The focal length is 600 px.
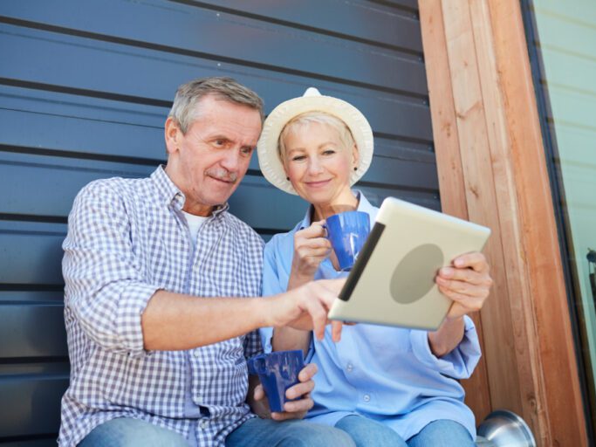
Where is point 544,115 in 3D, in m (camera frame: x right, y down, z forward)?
(1.22, -0.53, 2.97)

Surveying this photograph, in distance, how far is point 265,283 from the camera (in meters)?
2.39

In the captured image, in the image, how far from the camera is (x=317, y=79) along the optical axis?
3.13 meters

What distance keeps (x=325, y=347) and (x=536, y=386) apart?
3.64 ft

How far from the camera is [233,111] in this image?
2292 mm

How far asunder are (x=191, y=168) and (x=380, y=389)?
41.9 inches

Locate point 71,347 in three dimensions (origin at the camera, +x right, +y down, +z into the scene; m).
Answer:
(-0.74, 0.40, 1.96)

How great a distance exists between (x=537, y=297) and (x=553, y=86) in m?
1.05

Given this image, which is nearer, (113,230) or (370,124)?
(113,230)

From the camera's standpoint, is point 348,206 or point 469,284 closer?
point 469,284

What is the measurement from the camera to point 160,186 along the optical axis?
2.22 metres

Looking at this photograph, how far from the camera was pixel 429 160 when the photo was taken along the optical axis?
337cm

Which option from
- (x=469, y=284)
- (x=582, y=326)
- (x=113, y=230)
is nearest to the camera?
(x=469, y=284)

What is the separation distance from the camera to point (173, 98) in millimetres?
2693

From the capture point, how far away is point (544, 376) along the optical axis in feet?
8.90

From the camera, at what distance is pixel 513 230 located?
288 cm

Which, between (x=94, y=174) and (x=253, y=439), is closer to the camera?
(x=253, y=439)

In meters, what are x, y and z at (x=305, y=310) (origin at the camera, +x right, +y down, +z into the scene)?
(0.02, 0.21, 1.47)

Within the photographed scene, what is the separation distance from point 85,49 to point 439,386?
6.43 feet

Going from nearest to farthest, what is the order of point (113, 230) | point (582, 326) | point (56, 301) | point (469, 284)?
point (469, 284)
point (113, 230)
point (56, 301)
point (582, 326)

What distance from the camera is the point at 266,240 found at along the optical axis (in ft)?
9.39

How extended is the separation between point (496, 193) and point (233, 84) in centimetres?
145

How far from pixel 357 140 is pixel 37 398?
5.30ft
